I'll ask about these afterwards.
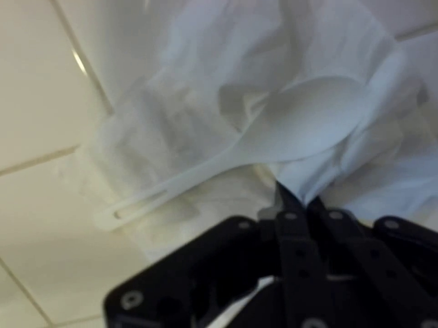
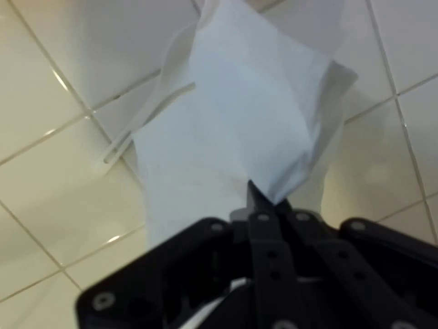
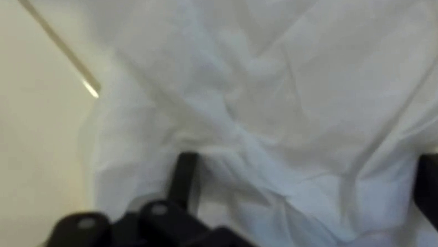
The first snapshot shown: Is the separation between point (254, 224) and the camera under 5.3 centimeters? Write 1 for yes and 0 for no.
0
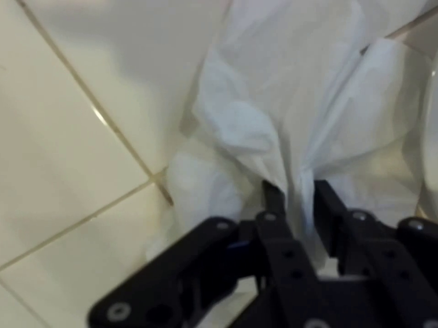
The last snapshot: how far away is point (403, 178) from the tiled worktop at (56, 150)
roughly 17.2 centimeters
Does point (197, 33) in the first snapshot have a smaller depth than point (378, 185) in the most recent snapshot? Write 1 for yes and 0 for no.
1
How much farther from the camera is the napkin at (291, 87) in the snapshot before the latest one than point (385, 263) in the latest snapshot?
5.5 centimeters
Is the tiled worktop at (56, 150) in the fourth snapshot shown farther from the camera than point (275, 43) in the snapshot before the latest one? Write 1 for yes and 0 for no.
1
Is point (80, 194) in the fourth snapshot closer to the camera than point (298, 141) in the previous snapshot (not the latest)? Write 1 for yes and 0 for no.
0
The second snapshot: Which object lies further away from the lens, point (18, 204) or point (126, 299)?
point (18, 204)
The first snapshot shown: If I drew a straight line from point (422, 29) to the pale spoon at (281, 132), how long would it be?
roughly 7.0 centimeters
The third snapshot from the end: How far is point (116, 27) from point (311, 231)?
roughly 19.5 centimeters
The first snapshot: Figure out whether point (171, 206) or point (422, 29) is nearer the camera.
point (422, 29)
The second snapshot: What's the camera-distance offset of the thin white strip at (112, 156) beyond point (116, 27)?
roughly 3.7 centimeters
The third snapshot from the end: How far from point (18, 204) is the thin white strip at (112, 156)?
roughly 9.3 centimeters
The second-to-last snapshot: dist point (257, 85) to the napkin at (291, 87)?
roughly 1.2 centimeters
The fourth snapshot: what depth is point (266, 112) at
roughly 14.8 centimeters
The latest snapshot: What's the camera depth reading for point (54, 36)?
roughly 15.0 centimeters
